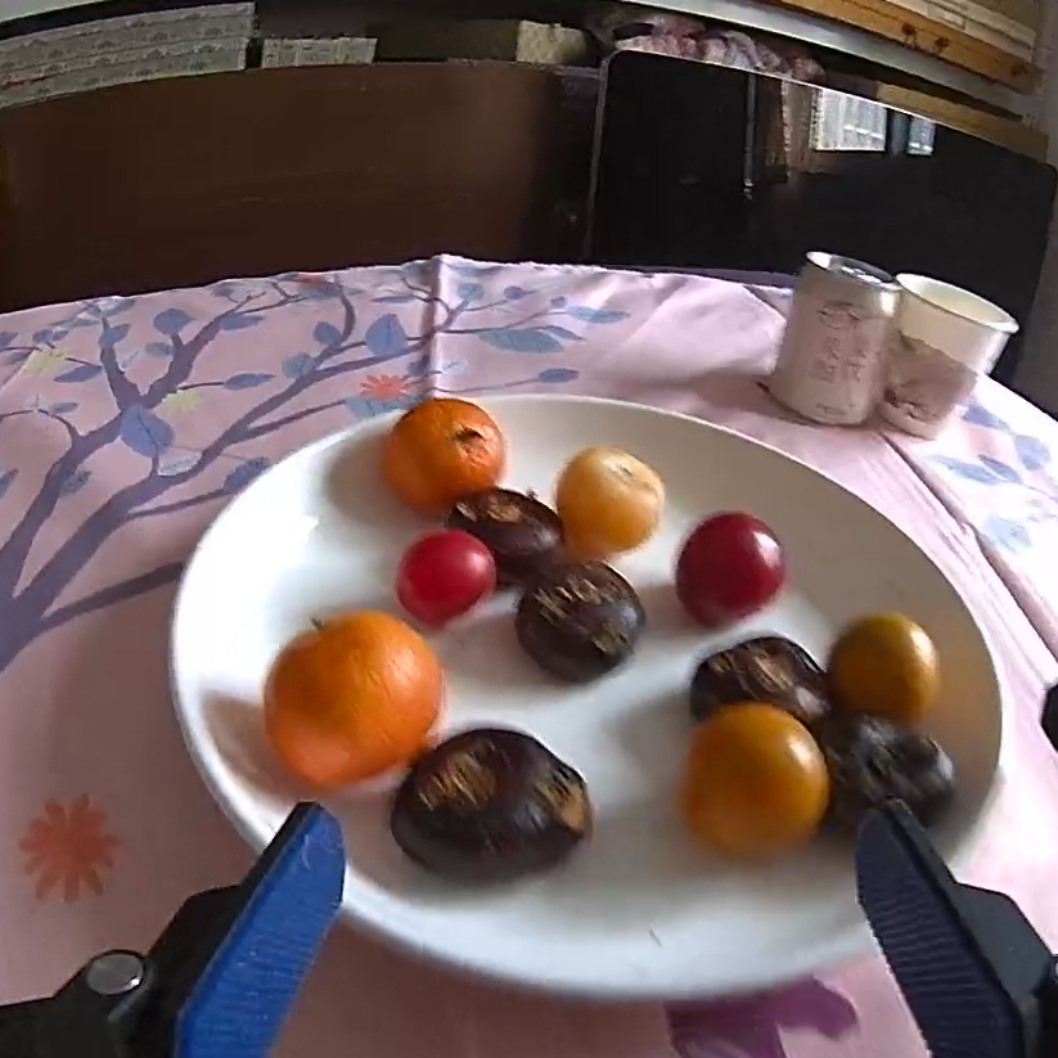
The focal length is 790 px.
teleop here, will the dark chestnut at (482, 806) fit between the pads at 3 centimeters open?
no
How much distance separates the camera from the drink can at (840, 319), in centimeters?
39.6 centimeters.
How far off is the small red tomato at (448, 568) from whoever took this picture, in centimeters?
Looks like 24.0 centimeters.
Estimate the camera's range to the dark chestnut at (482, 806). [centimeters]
Maybe 17.6 centimeters.
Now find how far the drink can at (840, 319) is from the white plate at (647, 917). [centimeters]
Around 33.8 centimeters.
